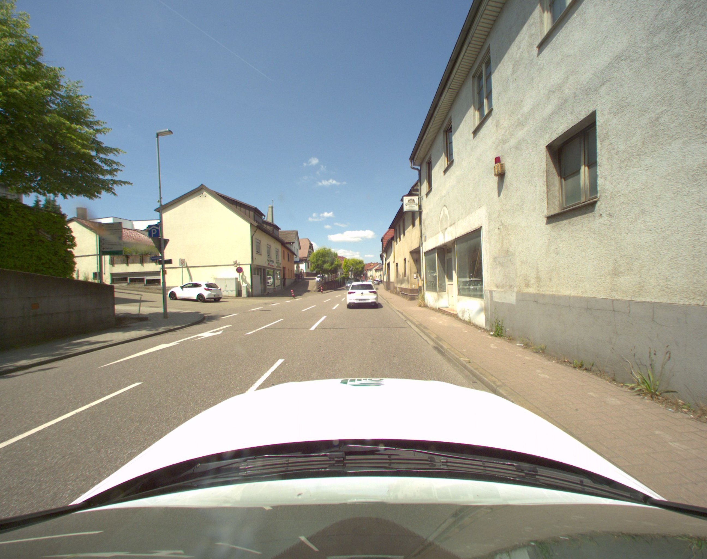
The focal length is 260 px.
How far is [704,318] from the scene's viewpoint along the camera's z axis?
2416mm

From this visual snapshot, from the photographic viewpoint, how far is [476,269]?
7310 millimetres

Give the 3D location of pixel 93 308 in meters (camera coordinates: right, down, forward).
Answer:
(-8.74, 0.99, 8.73)

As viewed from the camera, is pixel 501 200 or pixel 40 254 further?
pixel 40 254

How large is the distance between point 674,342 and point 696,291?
1.75 ft

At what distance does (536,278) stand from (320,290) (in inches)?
1436

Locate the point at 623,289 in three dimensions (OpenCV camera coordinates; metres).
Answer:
(3.19, 0.14, 3.18)

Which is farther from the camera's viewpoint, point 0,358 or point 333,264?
point 333,264

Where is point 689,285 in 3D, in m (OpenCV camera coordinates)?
(3.19, 0.07, 2.54)

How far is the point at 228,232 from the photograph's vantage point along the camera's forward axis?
25.2 meters

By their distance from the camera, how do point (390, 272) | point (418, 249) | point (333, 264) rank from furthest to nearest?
point (333, 264) > point (390, 272) > point (418, 249)

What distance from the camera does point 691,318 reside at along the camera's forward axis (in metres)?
2.51

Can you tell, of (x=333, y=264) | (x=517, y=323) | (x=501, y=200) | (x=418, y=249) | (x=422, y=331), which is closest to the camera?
(x=517, y=323)

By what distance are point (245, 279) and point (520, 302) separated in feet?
80.0

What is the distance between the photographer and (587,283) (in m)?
3.68

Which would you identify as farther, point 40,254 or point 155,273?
point 155,273

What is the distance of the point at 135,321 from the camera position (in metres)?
10.4

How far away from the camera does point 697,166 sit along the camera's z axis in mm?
2479

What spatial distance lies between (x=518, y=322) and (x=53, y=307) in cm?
1215

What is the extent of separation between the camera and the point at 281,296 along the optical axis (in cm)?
2814

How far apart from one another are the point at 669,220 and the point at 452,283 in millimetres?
7316

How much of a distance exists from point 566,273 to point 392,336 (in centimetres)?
422

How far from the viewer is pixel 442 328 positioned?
731cm
